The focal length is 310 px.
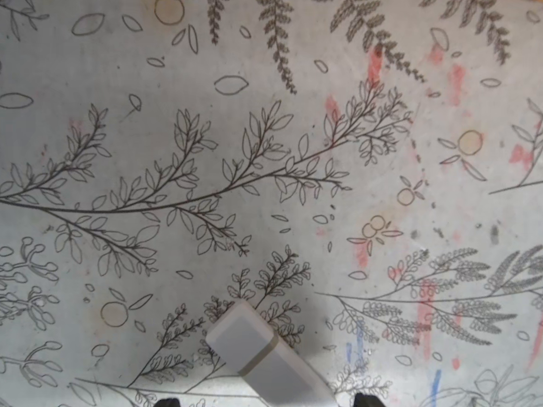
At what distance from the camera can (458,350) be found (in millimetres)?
113

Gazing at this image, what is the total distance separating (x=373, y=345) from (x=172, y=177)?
0.088 m

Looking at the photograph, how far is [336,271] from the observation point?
10.6cm

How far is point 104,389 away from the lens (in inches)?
3.97

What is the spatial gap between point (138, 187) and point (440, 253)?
4.03 inches

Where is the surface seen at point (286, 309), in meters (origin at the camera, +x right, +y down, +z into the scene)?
(0.005, 0.034, 0.105)

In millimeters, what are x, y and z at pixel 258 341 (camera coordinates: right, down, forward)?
(-5, 43, 100)

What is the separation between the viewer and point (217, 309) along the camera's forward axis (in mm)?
103

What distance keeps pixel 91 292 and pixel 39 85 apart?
60mm

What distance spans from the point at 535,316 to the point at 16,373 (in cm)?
18.4

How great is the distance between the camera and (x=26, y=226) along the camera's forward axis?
0.308 ft

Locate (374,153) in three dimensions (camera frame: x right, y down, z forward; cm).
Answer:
(3.3, -1.5, 10.3)

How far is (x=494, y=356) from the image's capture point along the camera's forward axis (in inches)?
4.54

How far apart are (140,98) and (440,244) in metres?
0.107

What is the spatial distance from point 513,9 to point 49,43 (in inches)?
5.41

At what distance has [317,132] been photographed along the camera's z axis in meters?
0.100

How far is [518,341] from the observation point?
116 mm

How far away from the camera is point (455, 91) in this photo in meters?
0.103
